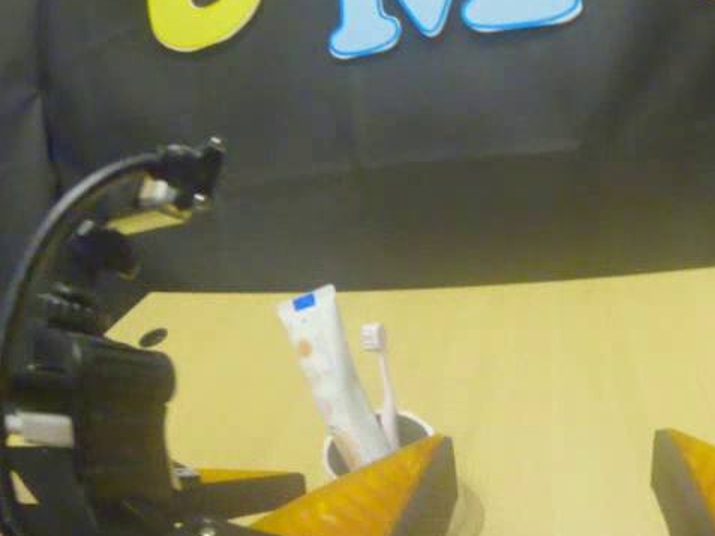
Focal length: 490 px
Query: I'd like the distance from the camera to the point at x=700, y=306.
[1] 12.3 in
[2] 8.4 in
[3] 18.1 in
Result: [3] 18.1 in
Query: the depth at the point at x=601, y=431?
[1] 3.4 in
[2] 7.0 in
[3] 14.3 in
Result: [3] 14.3 in
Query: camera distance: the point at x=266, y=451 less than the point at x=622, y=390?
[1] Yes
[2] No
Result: [2] No
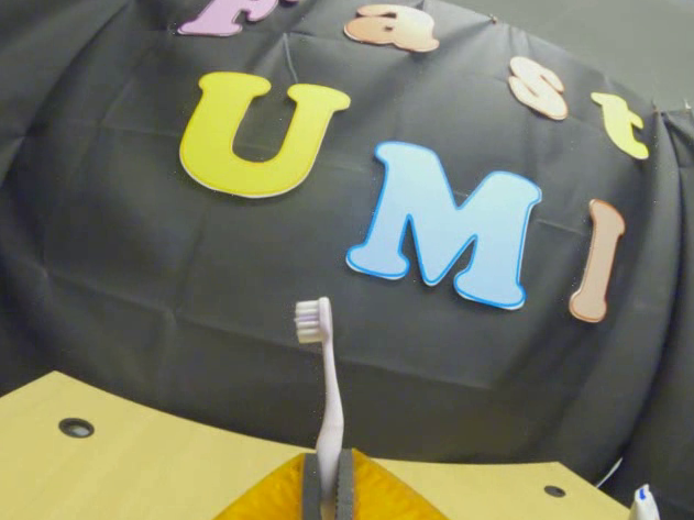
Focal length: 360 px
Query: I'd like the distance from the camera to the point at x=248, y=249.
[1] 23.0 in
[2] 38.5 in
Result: [1] 23.0 in
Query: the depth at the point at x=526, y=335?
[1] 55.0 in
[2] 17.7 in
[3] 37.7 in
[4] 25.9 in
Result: [4] 25.9 in
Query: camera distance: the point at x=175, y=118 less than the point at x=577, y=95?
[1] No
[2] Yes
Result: [2] Yes
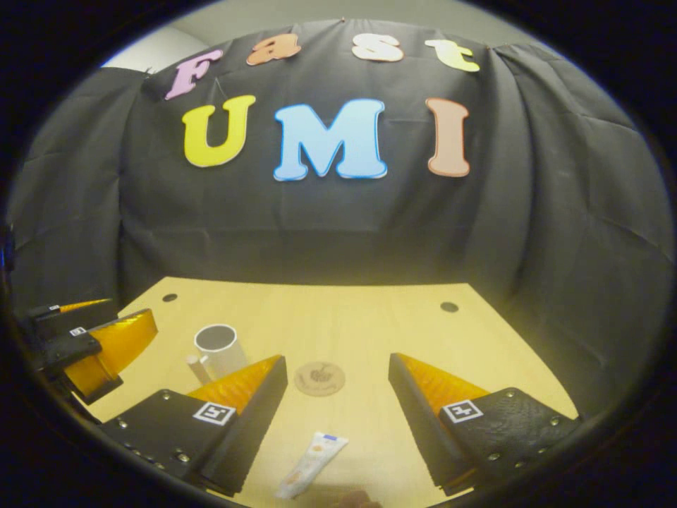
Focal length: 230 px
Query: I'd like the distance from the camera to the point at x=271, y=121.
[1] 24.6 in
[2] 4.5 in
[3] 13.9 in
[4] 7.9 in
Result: [1] 24.6 in
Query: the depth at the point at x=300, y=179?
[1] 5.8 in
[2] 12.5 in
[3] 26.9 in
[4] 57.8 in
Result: [3] 26.9 in
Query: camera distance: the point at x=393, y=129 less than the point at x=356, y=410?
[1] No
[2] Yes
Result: [1] No
